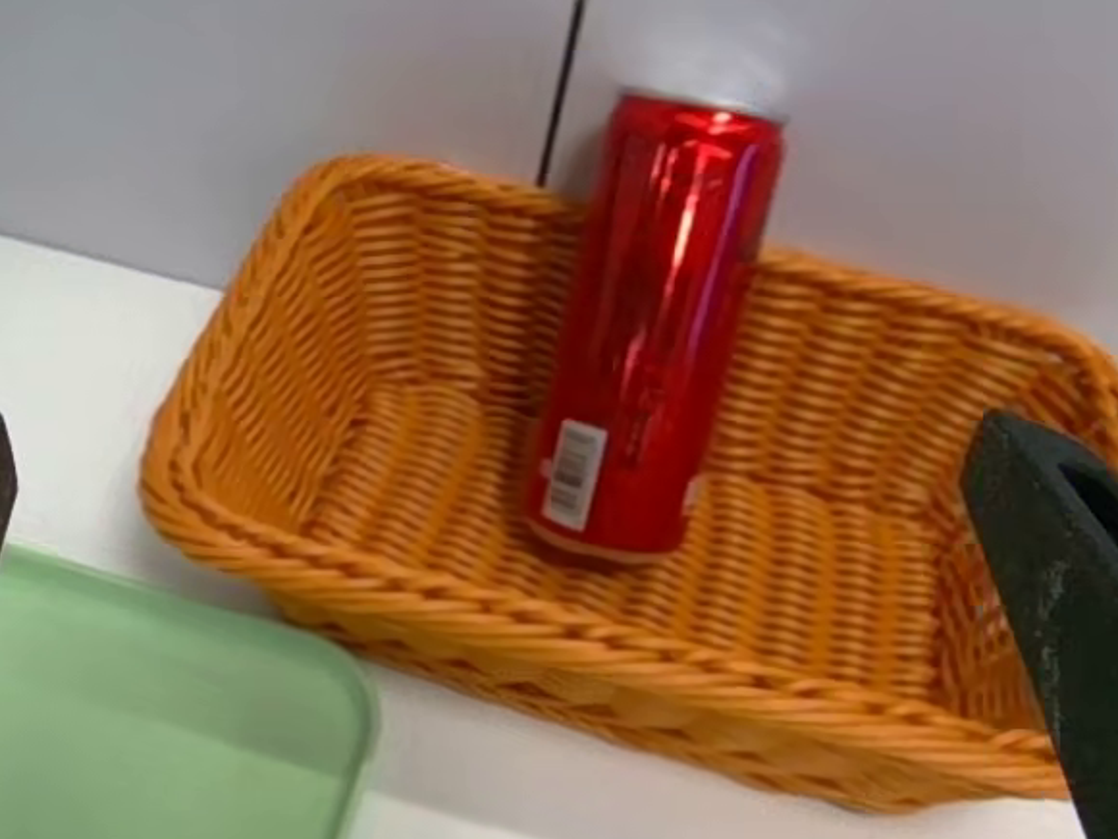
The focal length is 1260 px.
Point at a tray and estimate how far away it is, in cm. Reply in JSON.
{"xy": [164, 726], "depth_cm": 39.9}
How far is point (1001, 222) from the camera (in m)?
0.425
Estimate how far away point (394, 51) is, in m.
0.443
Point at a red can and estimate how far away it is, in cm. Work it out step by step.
Location: (687, 166)
Opposite edges: (597, 556), (703, 107)
Apparent span = √((703 - 597)² + (556 - 107)²) = 461 px
Actual span ≈ 14.4 cm
Depth = focal length · actual span / apparent span = 1260 · 14.4 / 461 = 39.4 cm
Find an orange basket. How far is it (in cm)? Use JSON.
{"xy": [816, 687], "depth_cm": 32.7}
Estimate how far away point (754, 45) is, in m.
0.405
